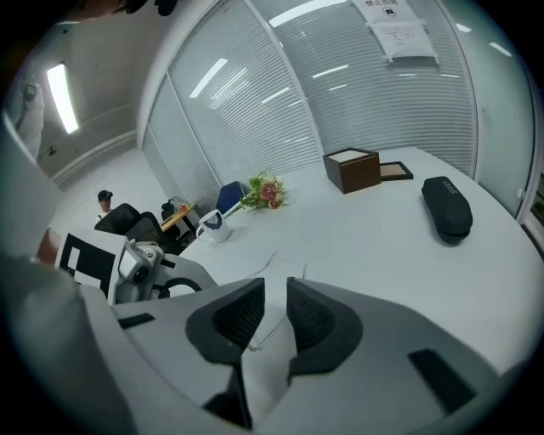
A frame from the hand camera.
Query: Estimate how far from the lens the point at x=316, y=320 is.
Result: approximately 6.6 cm
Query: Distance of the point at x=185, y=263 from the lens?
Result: approximately 12.4 cm
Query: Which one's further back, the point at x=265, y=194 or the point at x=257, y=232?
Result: the point at x=265, y=194
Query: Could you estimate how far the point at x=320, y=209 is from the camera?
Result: approximately 34.7 cm
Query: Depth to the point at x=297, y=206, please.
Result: approximately 41.0 cm
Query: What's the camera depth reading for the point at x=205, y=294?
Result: approximately 6.6 cm
